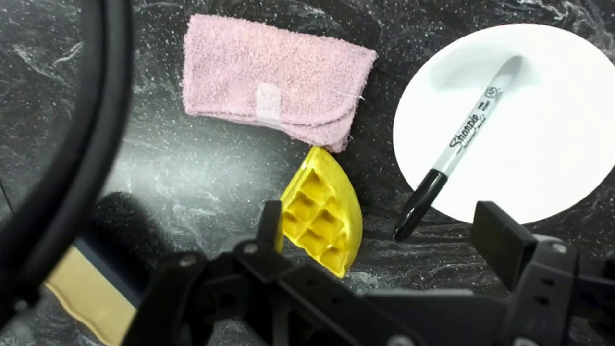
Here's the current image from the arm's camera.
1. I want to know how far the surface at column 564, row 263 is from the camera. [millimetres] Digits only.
105
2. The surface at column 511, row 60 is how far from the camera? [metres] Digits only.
0.223
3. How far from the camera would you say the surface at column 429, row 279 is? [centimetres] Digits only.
30.6
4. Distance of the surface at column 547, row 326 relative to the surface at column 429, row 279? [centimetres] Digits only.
24.6
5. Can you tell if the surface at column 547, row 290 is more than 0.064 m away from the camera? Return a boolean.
true
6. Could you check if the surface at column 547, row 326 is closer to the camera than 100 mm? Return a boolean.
true
